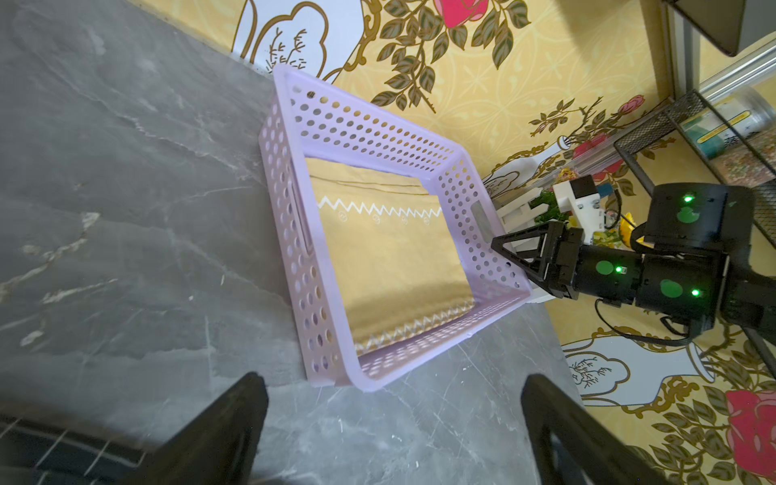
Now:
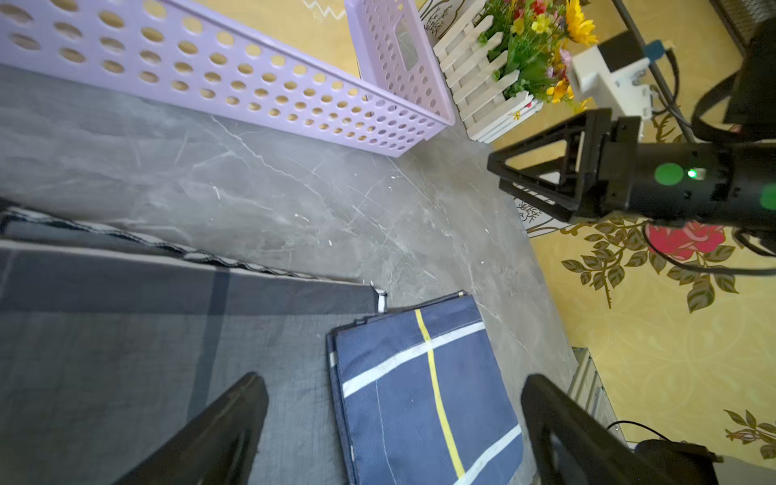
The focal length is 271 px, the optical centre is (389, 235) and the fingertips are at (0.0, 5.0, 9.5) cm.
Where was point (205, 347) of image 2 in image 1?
out of view
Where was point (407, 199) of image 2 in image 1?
[476, 392]
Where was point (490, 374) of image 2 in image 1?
out of view
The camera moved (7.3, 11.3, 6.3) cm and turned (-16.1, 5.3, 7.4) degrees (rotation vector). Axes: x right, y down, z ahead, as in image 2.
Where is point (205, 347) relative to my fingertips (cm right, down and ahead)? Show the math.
Same point in image 1: out of view, so can't triangulate
Depth ≈ 14.4 cm
Right of the camera ≈ -9.8 cm
Down from the camera ≈ 5.6 cm
Offset = (right, down, depth) - fingertips = (-9.8, 5.6, 14.4) - (0.0, 5.0, 9.5) = (-9.8, 0.6, 4.9) cm
Would the fingertips close on that exact spot? no
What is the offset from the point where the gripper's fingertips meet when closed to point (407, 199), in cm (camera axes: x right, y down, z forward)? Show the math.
Same point in image 1: (476, 392)
Lens distortion: small, but non-square pixels can throw off triangulation
Depth ≈ 33.3 cm
Right of the camera ≈ 2.1 cm
Down from the camera ≈ -4.1 cm
Offset = (right, down, depth) - fingertips = (2.1, -4.1, 33.3) - (0.0, 5.0, 9.5) = (2.1, -9.1, 23.8) cm
Would the fingertips close on that exact spot? no
